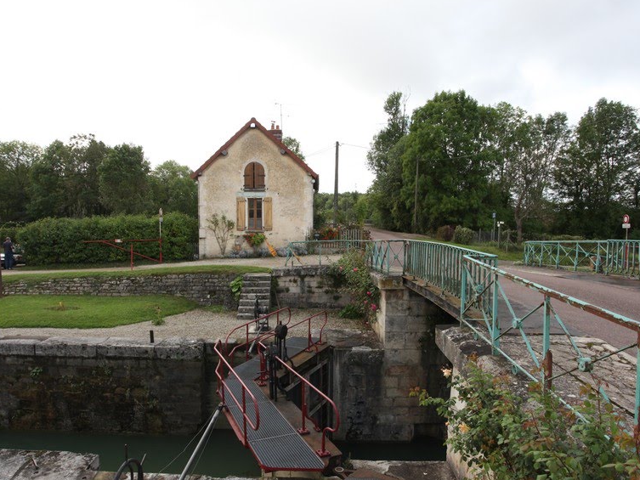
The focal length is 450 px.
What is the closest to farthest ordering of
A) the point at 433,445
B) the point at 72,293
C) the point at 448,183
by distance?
the point at 433,445 → the point at 72,293 → the point at 448,183

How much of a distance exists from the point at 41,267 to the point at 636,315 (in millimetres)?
21469

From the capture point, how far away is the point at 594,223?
3692 centimetres

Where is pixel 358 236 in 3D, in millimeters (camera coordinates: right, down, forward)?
(1725, -133, 20879)

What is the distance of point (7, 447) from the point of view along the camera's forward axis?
9.13 m

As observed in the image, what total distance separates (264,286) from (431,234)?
24268 mm

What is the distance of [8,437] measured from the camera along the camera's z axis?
9574 mm

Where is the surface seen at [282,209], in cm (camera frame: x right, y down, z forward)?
(-181, -143, 2132)

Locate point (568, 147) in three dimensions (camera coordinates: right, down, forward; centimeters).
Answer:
(2057, -765, 3909)

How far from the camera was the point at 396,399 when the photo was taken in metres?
9.90

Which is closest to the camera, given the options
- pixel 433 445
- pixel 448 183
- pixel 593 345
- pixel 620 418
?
pixel 620 418

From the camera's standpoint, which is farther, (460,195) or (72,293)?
(460,195)

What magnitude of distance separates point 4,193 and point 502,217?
4384cm

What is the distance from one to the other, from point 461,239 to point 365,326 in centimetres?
2033

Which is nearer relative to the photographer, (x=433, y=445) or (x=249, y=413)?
(x=249, y=413)

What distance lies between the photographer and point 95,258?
20.0 meters

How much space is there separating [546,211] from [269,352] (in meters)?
37.6

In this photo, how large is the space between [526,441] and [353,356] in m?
7.30

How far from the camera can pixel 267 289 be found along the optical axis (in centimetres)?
1408

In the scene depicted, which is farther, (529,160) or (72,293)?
(529,160)

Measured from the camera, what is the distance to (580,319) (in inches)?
272

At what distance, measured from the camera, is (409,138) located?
36990 mm

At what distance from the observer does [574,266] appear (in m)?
13.4
